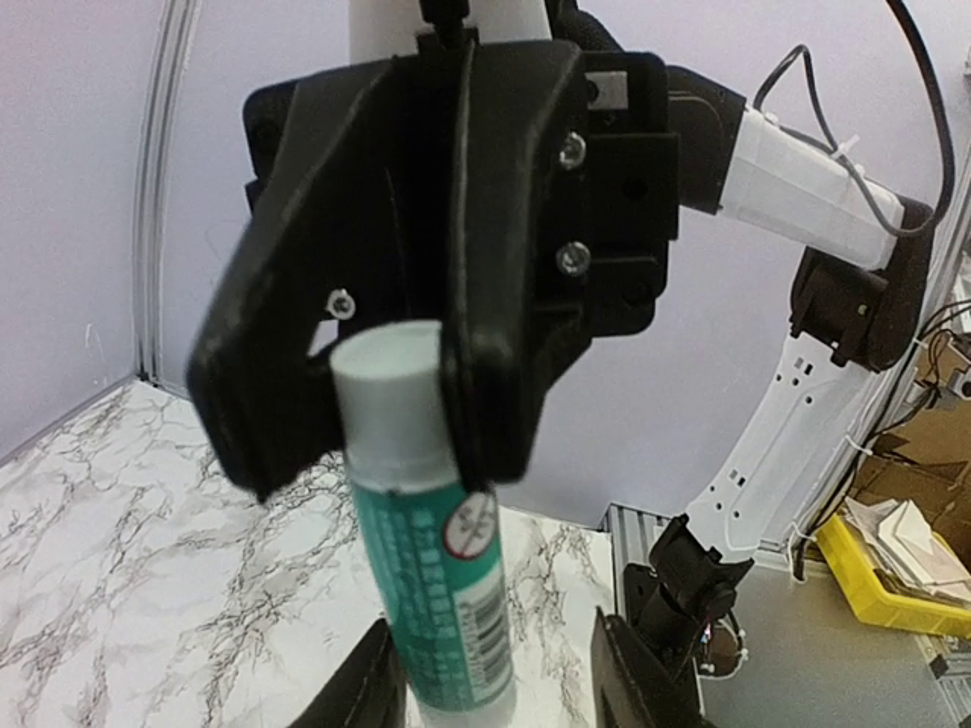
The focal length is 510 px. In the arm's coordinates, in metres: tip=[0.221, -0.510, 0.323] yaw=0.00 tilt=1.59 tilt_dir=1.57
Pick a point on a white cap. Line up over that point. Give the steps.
White cap: pixel (386, 367)
Going straight down, the gripper lands: below the image
Offset right in the image ≈ -0.028 m
Offset up in the image ≈ -0.015 m, ignoring height (the point only appears above the landing spot because of the viewpoint)
Image right, in the arm's axes = (cos(yaw), sin(yaw)) = (cos(0.00), sin(0.00)) = (1.000, 0.000)
Image up, in the arm's axes = (-sin(yaw), cos(yaw)) = (0.000, 1.000)
Move = offset right × image right + offset up × image up = -0.028 × (1.000, 0.000) + (-0.015) × (0.000, 1.000) = (-0.028, -0.015) m
Target = tip + move = (0.221, -0.510) + (-0.028, -0.015) = (0.193, -0.525) m
Length of the move = √((-0.028)² + (-0.015)²) = 0.032 m
Lined up to begin with (within 0.02 m)? 0.032 ≥ 0.02, so no
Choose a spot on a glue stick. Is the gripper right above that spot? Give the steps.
Glue stick: pixel (430, 531)
Going straight down, the gripper lands: below the image
Offset right in the image ≈ -0.020 m
Offset up in the image ≈ -0.018 m, ignoring height (the point only appears above the landing spot because of the viewpoint)
Image right, in the arm's axes = (cos(yaw), sin(yaw)) = (cos(0.00), sin(0.00)) = (1.000, 0.000)
Image up, in the arm's axes = (-sin(yaw), cos(yaw)) = (0.000, 1.000)
Move = offset right × image right + offset up × image up = -0.020 × (1.000, 0.000) + (-0.018) × (0.000, 1.000) = (-0.020, -0.018) m
Target = tip + move = (0.221, -0.510) + (-0.020, -0.018) = (0.201, -0.528) m
Length of the move = √((-0.020)² + (-0.018)²) = 0.027 m
Lined up (within 0.02 m)? 0.027 ≥ 0.02, so no
